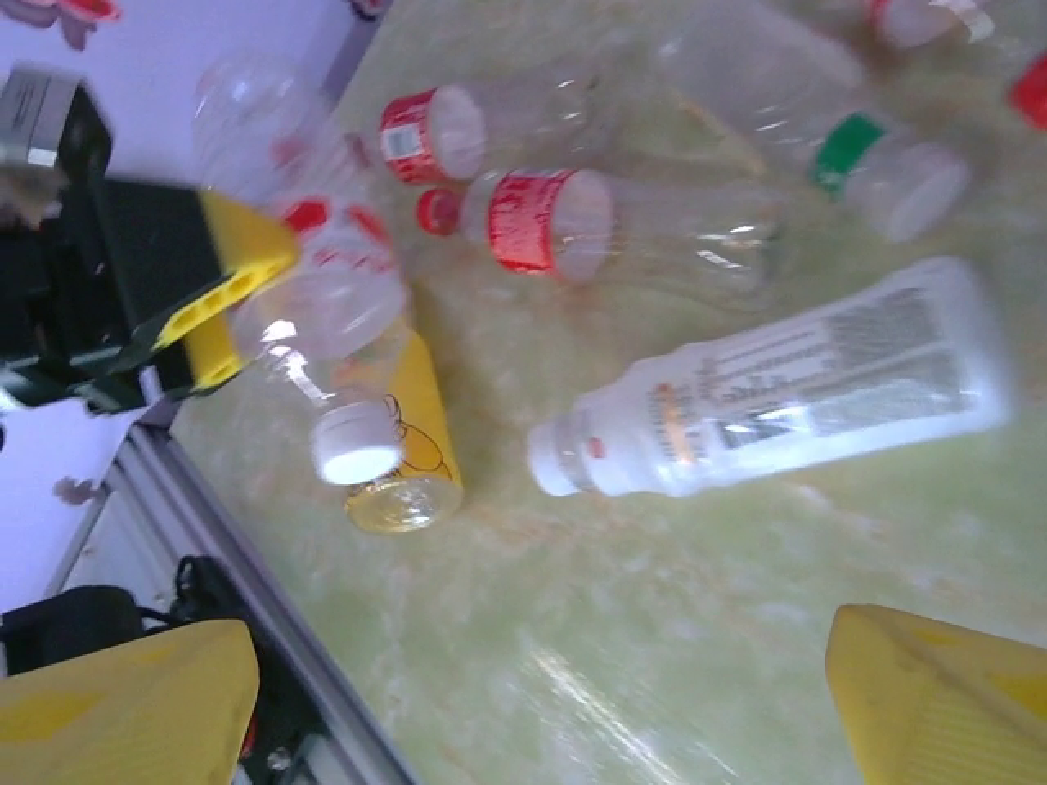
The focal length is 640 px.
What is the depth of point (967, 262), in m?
0.278
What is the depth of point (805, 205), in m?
0.324
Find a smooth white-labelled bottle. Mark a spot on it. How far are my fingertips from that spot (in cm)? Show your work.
Where the fingertips would meet: pixel (540, 643), depth: about 9.3 cm
Smooth white-labelled bottle: pixel (802, 385), depth: about 24.2 cm
Ahead = object depth - fingertip depth = 24.2 - 9.3 = 14.9 cm
Right of the fingertips: about 10.3 cm
Down from the fingertips: about -4.0 cm
Straight-line distance = sqrt(ahead^2 + right^2 + down^2) = sqrt(14.9^2 + 10.3^2 + (-4.0)^2) = 18.5 cm
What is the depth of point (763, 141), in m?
0.298
